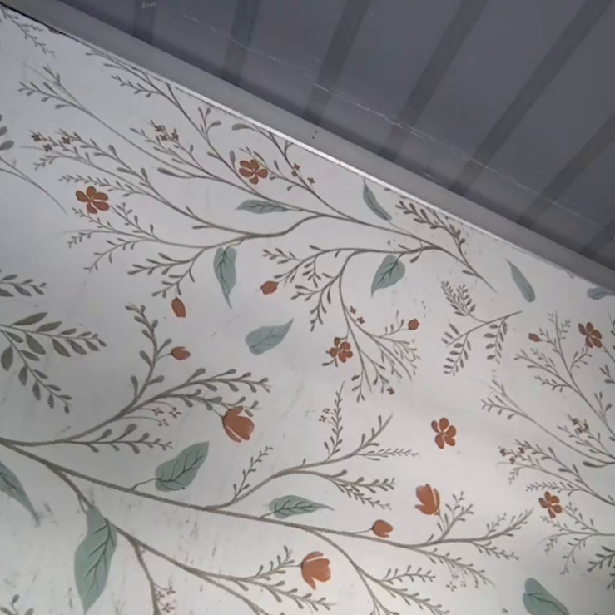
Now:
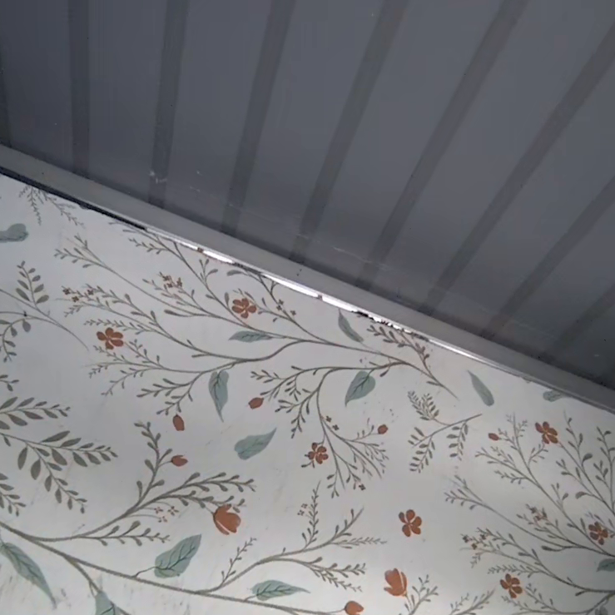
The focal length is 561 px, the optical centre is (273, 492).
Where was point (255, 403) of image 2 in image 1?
[269, 287]
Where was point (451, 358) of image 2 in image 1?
[489, 244]
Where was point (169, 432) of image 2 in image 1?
[167, 318]
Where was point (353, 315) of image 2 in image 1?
[379, 188]
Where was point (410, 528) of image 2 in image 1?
[443, 438]
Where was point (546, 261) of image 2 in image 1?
[608, 128]
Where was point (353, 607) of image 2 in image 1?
[381, 527]
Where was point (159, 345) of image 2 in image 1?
[152, 212]
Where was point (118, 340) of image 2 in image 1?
[102, 203]
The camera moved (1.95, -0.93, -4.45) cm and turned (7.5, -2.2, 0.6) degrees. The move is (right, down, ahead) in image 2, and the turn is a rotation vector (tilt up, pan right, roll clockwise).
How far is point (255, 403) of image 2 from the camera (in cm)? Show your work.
In image 1: (269, 287)
Lens distortion: small, but non-square pixels can throw off triangulation
Depth by eye ≈ 35.0 cm
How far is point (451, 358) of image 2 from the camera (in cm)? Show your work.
In image 1: (489, 244)
Lens distortion: small, but non-square pixels can throw off triangulation
Depth by eye ≈ 41.2 cm
